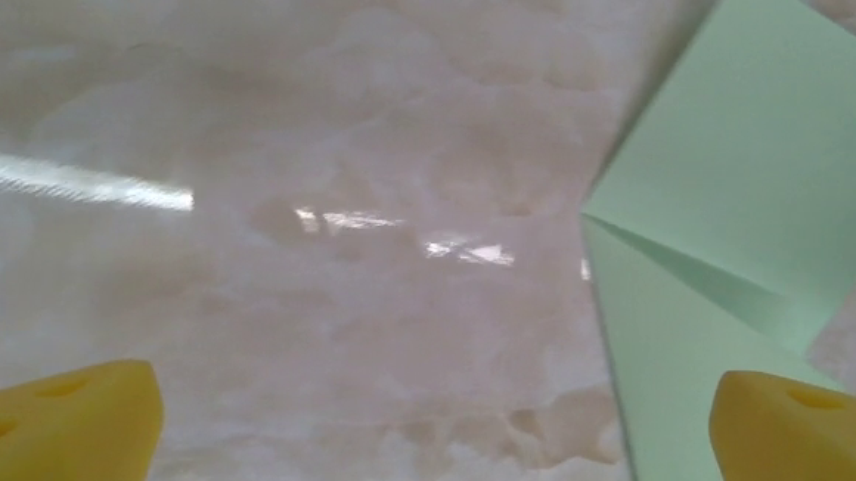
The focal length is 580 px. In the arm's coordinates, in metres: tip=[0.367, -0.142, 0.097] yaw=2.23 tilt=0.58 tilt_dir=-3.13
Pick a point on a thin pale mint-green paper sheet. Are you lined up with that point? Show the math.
Thin pale mint-green paper sheet: at (753, 192)
Spot straight below the gripper: (334, 298)
Error right in the picture ≈ 0.158 m
Error up in the picture ≈ 0.031 m
Picture right, in the arm's axes = (cos(yaw), sin(yaw)) = (cos(2.23), sin(2.23)) = (-0.612, 0.790)
Picture up, in the arm's axes = (-sin(yaw), cos(yaw)) = (-0.790, -0.612)
Move = error right × picture right + error up × picture up = 0.158 × (-0.612, 0.790) + 0.031 × (-0.790, -0.612) = (-0.121, 0.106) m
Target = tip + move = (0.367, -0.142) + (-0.121, 0.106) = (0.246, -0.036) m
Length of the move = √((-0.121)² + 0.106²) = 0.161 m
Lined up (within 0.02 m)? 0.161 ≥ 0.02, so no
